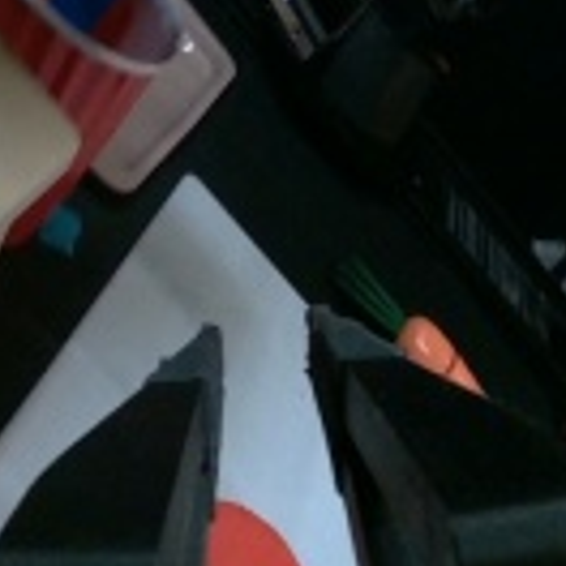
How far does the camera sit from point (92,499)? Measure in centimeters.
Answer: around 8.2 cm
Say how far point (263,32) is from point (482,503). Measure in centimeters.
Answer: around 54.5 cm
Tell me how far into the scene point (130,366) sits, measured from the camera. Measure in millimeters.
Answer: around 317 mm
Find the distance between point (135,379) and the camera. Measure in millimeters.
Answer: around 315 mm
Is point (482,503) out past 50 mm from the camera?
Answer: yes
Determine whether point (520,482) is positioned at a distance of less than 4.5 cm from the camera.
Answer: no
